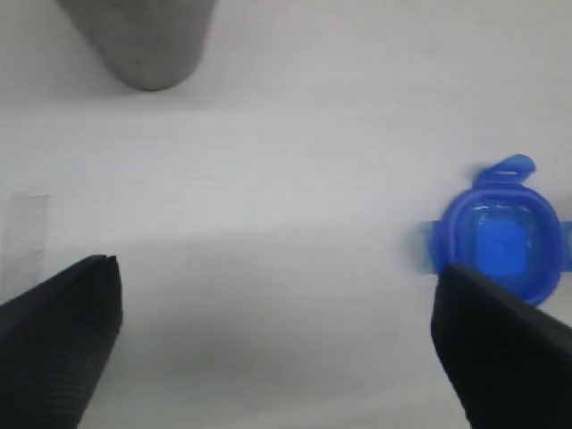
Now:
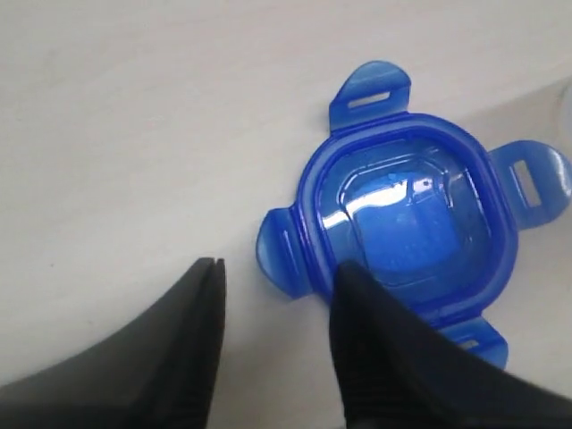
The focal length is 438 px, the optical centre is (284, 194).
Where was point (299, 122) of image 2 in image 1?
[454, 170]
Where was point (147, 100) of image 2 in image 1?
[370, 130]
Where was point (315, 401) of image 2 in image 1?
[425, 331]
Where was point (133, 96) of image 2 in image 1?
[362, 125]
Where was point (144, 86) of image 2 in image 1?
[370, 120]
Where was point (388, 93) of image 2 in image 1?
[517, 172]
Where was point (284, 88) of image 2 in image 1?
[450, 146]
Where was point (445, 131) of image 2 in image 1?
[539, 203]
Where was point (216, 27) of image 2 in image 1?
[419, 95]
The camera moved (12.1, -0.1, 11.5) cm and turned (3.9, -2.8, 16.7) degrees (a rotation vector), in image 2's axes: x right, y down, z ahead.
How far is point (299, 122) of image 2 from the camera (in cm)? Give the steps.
Match in image 1: (454, 170)
Lens distortion: small
With the camera's turn undone = (454, 170) rotated by (-3.9, 2.8, -16.7) degrees = (468, 148)
Shift in x = 468 - 299 = 169 px
Pixels from centre = 468 - 284 = 184 px
Depth = (focal length * move right - pixels from centre * move ahead) / shift = (438 * 12.1 - 184 * 11.5) / 169 = (5299.8 - 2116) / 169 = 3183.8 / 169 = 18.8 cm
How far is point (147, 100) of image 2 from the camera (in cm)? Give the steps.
Match in image 1: (370, 130)
Lens distortion: small
With the camera's turn undone = (370, 130) rotated by (-3.9, 2.8, -16.7) degrees = (373, 134)
Shift in x = 373 - 147 = 226 px
Pixels from centre = 373 - 284 = 89 px
Depth = (focal length * move right - pixels from centre * move ahead) / shift = (438 * 12.1 - 89 * 11.5) / 226 = (5299.8 - 1023.5) / 226 = 4276.3 / 226 = 18.9 cm
